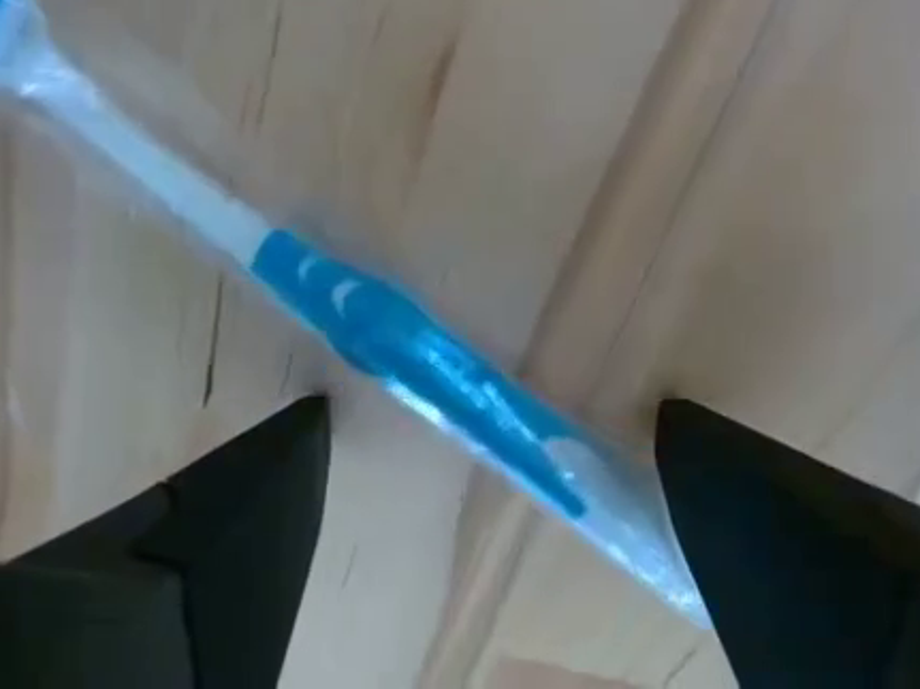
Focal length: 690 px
Is 10 mm more than the distance from the fingertips to the blue toothbrush at [368, 333]? Yes or no?
=> No.
